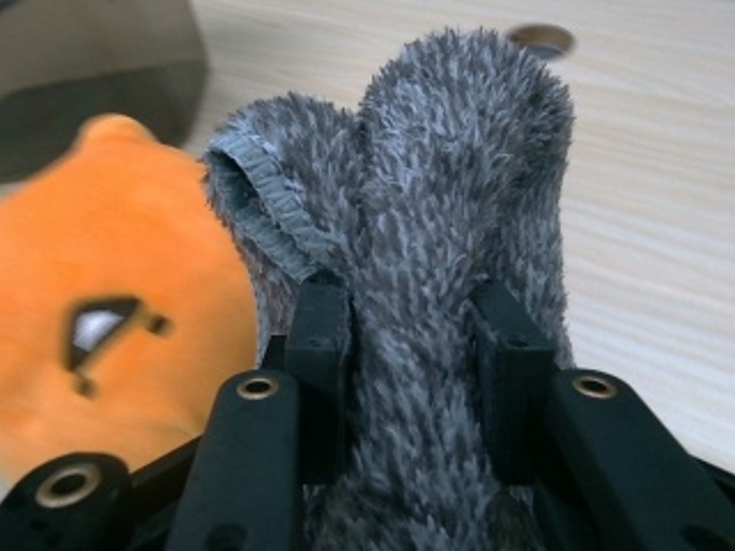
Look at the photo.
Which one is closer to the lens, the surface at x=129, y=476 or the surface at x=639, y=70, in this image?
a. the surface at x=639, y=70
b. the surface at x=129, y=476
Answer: b. the surface at x=129, y=476
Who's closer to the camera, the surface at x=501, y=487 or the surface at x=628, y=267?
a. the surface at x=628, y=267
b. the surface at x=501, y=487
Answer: b. the surface at x=501, y=487
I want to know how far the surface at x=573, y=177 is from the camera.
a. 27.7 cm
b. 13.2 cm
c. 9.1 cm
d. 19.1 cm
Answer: a. 27.7 cm
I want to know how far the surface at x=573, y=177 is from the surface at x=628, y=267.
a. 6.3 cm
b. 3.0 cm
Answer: a. 6.3 cm
